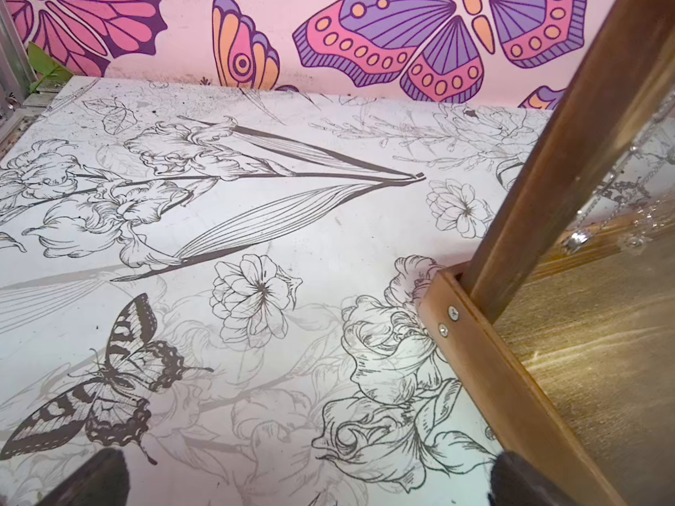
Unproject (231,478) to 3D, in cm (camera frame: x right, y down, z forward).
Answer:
(-4.6, 9.2, 15.7)

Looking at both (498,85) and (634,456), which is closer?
(634,456)

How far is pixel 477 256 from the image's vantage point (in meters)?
0.185

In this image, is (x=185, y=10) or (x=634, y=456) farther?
(x=185, y=10)

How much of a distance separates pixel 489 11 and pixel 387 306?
33.2 centimetres

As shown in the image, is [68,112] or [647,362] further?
[68,112]

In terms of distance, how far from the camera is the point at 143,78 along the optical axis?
1.314ft

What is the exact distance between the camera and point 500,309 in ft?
0.625

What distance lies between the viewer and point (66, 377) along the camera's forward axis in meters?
0.173

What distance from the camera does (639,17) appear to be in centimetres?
11.0

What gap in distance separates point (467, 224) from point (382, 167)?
0.279 ft

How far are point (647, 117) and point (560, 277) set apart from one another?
0.157 meters

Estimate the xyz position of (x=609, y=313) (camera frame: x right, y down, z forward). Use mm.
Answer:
(169, 36, 245)

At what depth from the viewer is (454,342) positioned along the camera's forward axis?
202 millimetres

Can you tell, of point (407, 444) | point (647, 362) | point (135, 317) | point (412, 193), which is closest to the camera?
point (407, 444)

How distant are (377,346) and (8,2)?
45.3 centimetres

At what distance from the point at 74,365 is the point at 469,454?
7.76 inches

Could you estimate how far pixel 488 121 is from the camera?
403 mm

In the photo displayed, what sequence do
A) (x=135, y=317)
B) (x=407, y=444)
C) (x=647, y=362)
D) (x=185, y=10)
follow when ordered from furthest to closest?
1. (x=185, y=10)
2. (x=647, y=362)
3. (x=135, y=317)
4. (x=407, y=444)

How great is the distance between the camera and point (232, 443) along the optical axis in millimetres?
166

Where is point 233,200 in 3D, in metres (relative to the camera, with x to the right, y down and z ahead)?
(-0.078, -0.036, 0.273)

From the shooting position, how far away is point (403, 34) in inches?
15.77

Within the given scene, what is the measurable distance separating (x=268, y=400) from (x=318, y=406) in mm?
25
